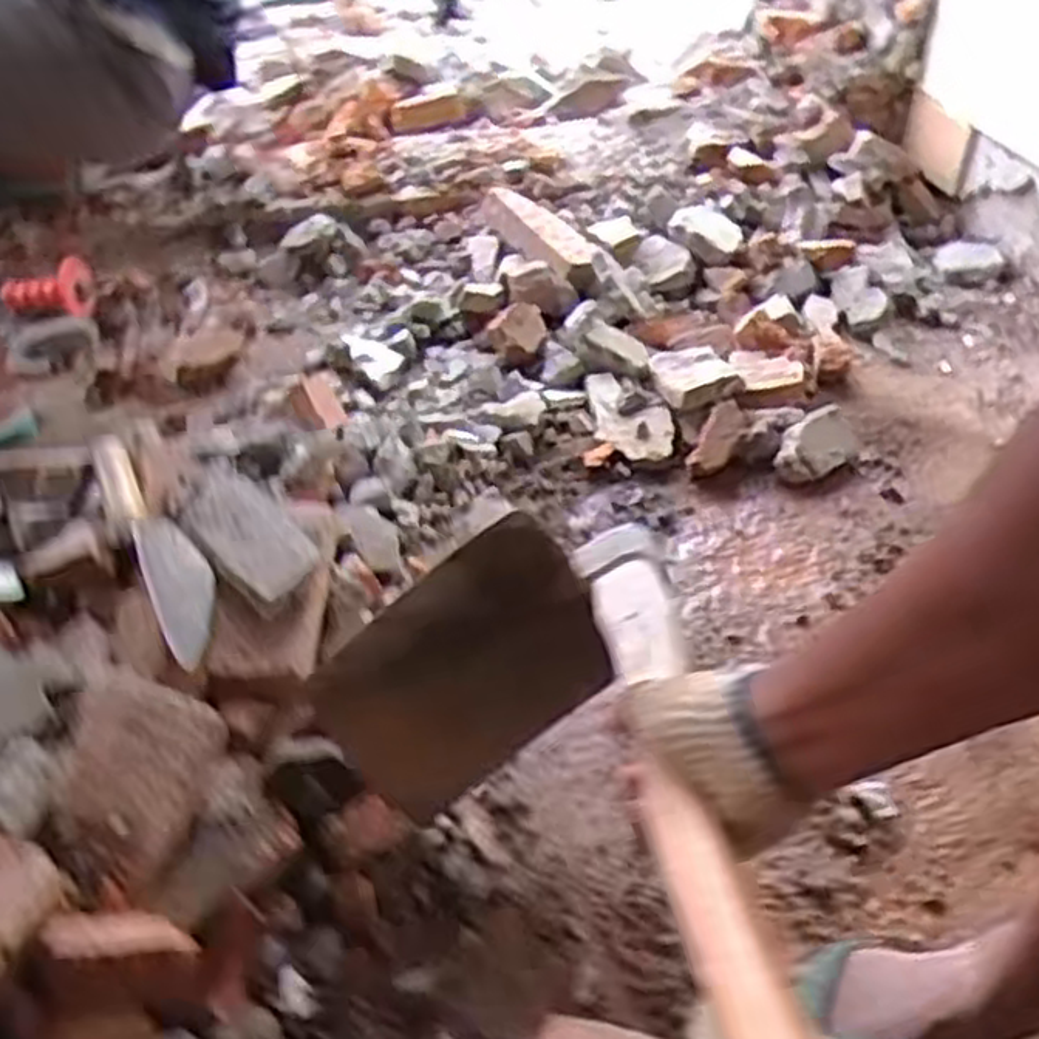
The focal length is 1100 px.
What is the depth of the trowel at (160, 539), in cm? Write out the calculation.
Edges: (98, 438), (205, 656)
Actual span ~ 20.0 cm
Span in pixels = sqrt((205 - 98)**2 + (656 - 438)**2) = 243 px
Depth = focal length * actual span / span in pixels = 1100 * 20.0 / 243 = 90.5 cm
